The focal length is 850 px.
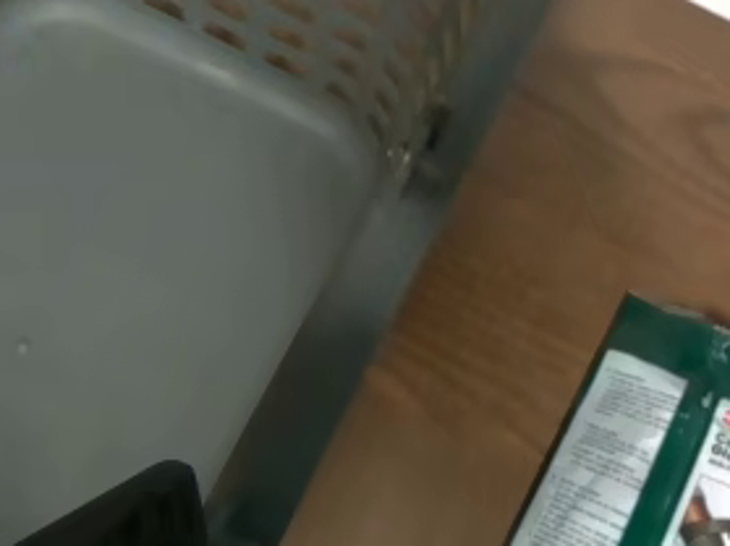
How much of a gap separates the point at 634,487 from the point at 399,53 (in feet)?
0.81

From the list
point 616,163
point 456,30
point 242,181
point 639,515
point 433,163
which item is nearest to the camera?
point 433,163

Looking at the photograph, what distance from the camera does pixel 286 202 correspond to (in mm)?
467

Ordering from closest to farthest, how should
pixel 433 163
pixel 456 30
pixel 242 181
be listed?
pixel 433 163
pixel 456 30
pixel 242 181

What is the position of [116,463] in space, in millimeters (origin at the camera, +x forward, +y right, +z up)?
(424, -108, -85)

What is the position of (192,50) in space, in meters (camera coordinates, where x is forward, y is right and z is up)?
(0.483, -0.090, 0.122)

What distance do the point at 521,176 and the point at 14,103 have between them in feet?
0.91

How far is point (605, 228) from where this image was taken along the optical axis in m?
0.51

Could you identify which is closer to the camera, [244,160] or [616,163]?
[244,160]

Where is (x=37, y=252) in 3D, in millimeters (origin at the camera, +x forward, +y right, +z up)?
(450, -152, 12)

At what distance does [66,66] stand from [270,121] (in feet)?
0.35

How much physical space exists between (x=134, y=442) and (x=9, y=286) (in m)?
0.10

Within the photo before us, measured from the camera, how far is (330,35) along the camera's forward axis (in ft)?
1.38

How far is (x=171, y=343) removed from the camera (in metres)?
0.44

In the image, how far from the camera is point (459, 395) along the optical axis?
470mm

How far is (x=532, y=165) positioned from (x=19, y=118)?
0.28 m

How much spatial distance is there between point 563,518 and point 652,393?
0.269 ft

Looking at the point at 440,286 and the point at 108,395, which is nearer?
the point at 108,395

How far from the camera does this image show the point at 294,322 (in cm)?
44.7

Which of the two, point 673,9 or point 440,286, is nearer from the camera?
point 440,286

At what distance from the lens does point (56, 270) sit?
44.8cm

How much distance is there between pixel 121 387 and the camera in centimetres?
43.4

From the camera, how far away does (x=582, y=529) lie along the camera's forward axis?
16.79 inches
